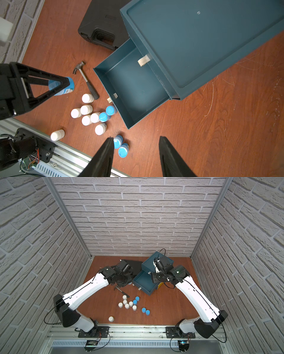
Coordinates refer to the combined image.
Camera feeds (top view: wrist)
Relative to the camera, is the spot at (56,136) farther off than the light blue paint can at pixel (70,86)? yes
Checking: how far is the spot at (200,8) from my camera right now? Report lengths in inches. The depth is 6.5 in.
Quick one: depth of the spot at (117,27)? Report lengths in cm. It's roughly 35.2 cm from the lens.
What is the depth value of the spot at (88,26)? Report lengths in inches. Looks like 14.6 in.
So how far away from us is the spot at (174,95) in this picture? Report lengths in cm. Around 17.3 cm.
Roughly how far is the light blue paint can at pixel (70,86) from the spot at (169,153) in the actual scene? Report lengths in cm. ~22.7 cm
